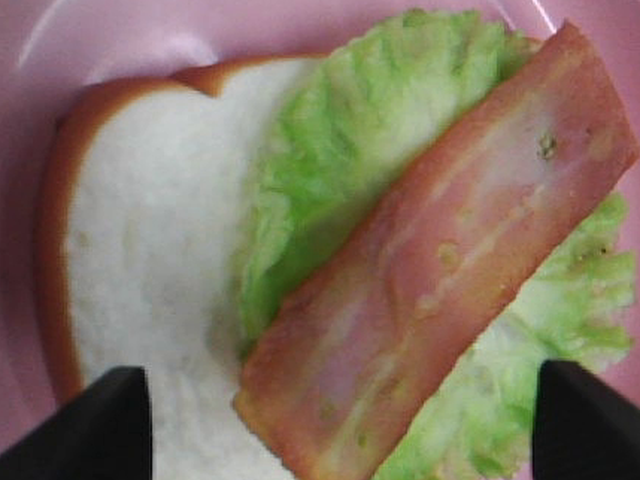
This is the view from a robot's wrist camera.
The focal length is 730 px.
left or right from the jaws to the bacon strip at <440, 276>: right
gripper approach distance the bacon strip at <440, 276> (cm): 5
